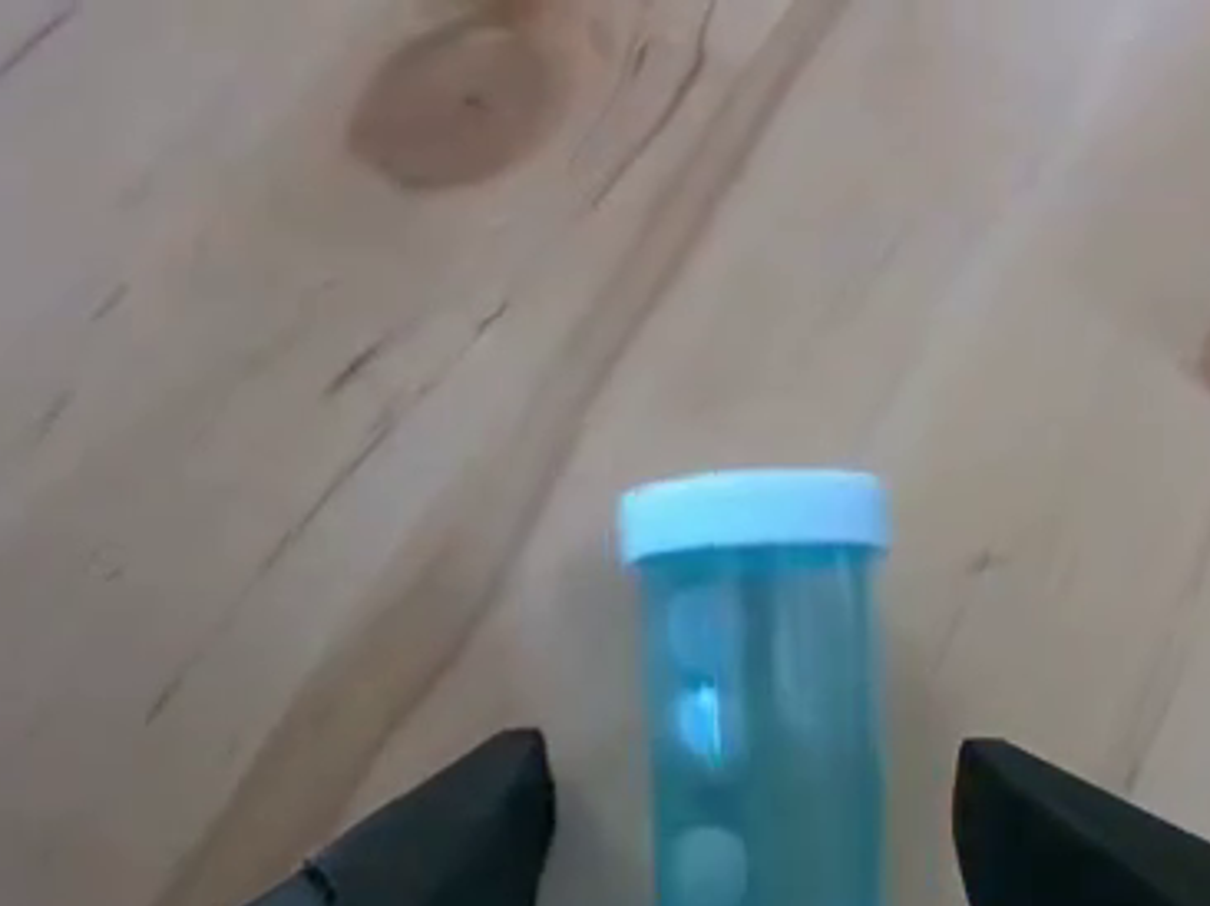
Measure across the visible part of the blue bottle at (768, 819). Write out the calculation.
Actual size ≈ 2.4 cm
Edge pixels: (652, 822), (880, 817)
Size in the image = √((880 - 652)² + (822 - 817)²) = 228 px
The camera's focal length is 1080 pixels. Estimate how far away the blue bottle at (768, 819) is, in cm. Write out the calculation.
Distance = focal length · actual size / size in the image = 1080 · 2.4 / 228 = 11.4 cm
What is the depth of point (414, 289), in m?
0.116
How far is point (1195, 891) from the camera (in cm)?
7.3
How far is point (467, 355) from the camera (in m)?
0.118
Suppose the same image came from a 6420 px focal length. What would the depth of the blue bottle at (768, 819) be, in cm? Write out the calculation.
Distance = focal length · actual size / size in the image = 6420 · 2.4 / 228 = 67.6 cm
